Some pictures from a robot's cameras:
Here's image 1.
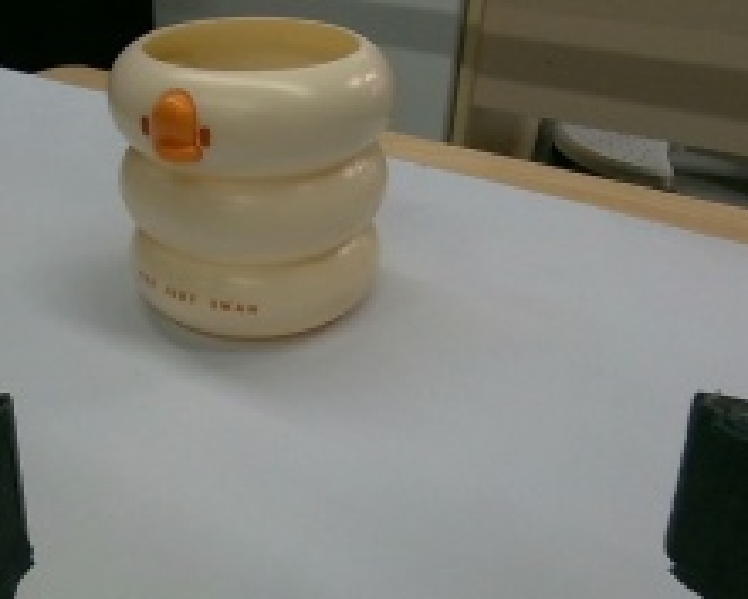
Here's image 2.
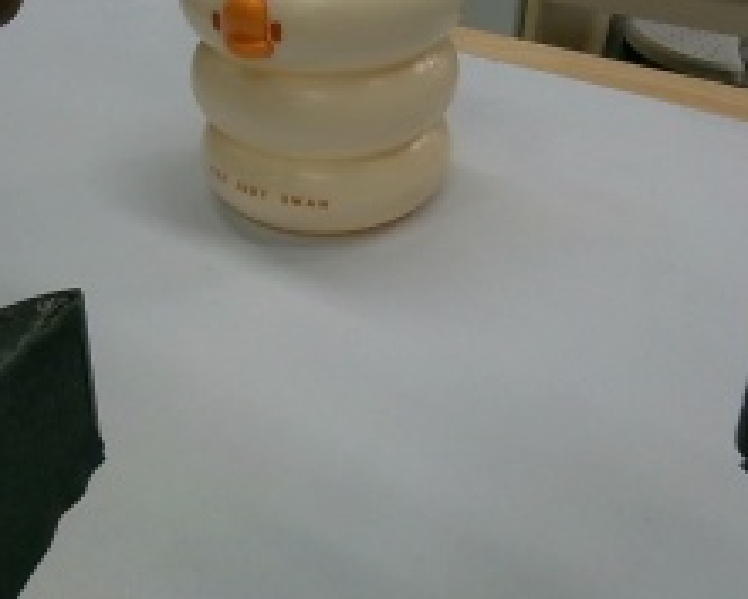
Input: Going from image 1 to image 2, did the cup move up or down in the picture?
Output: up
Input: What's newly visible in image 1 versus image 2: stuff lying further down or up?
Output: up
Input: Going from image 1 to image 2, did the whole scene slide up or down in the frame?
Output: up
